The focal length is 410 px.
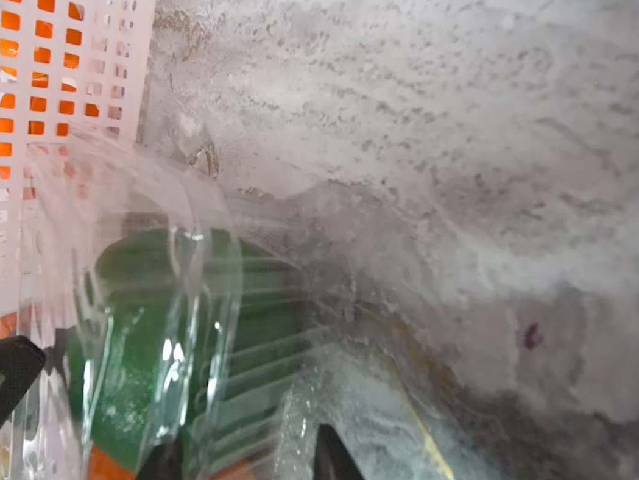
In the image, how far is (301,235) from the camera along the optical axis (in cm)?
14.0

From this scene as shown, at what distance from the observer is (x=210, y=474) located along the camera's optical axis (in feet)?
0.375

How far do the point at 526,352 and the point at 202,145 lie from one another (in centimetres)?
14.5

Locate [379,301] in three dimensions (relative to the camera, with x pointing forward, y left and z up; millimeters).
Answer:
(120, -15, -15)

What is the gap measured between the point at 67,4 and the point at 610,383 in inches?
8.67

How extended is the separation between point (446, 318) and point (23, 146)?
187mm

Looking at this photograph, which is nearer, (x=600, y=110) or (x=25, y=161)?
(x=600, y=110)

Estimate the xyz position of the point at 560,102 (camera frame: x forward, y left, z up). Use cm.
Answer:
(9.0, -4.6, 2.6)

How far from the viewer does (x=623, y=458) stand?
86 mm

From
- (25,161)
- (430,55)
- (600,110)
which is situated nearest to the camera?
(600,110)

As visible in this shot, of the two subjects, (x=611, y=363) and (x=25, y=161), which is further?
(x=25, y=161)

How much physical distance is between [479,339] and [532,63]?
0.056 meters

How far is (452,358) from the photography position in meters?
0.106

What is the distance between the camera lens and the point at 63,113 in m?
0.180

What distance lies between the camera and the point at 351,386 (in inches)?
5.01

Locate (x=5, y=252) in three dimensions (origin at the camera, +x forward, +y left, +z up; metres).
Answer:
(0.178, 0.156, -0.006)

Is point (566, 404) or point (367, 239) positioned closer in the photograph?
point (566, 404)

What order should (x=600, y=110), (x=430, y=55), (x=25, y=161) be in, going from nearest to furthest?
(x=600, y=110)
(x=430, y=55)
(x=25, y=161)

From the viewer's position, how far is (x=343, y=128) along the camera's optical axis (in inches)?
5.00

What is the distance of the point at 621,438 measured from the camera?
3.40 inches

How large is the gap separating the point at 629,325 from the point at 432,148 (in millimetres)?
50

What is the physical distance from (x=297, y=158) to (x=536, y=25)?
0.072 metres

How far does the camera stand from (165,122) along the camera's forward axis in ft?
0.694
